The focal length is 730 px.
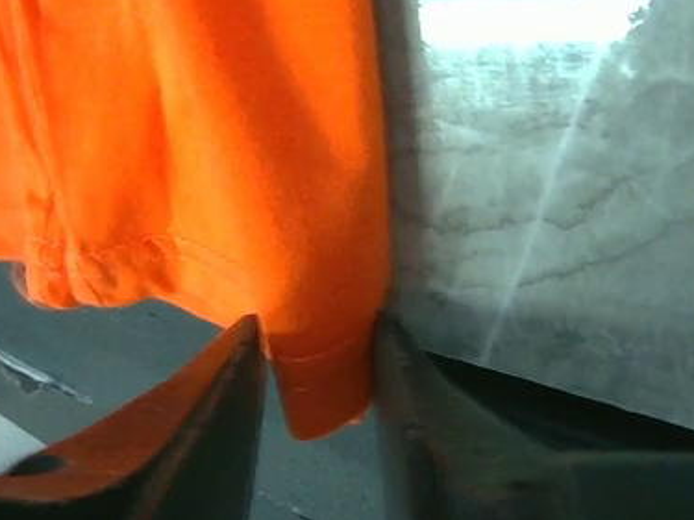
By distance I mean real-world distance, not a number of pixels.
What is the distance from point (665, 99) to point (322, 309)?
72mm

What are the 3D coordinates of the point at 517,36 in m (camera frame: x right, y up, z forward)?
(0.024, 0.032, 0.102)

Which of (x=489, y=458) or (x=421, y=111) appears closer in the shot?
(x=489, y=458)

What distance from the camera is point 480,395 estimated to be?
14.4cm

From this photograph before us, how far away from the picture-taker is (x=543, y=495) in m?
0.035

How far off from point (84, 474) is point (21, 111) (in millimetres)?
136

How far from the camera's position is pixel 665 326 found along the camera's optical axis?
0.359 ft

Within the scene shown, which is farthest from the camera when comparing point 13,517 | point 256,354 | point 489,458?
point 256,354

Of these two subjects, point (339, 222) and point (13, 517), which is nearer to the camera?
point (13, 517)

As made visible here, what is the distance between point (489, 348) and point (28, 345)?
0.747 feet

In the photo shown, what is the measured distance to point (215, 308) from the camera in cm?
17.2

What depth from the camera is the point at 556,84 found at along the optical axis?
0.333 ft

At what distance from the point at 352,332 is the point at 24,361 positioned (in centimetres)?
22.1

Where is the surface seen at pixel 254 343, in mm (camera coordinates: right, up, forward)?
(-17, -15, 131)

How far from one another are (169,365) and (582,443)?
5.29 inches

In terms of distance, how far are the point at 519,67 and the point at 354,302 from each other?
0.183 ft

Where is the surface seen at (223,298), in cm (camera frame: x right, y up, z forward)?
(-2.8, -0.9, 16.7)

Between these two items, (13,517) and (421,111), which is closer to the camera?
(13,517)

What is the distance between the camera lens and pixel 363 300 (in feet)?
0.459

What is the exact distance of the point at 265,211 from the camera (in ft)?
0.432

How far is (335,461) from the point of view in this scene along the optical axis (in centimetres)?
18.7

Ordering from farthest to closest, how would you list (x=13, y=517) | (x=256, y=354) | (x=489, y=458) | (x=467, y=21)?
1. (x=256, y=354)
2. (x=467, y=21)
3. (x=489, y=458)
4. (x=13, y=517)

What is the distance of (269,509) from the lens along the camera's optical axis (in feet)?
0.724
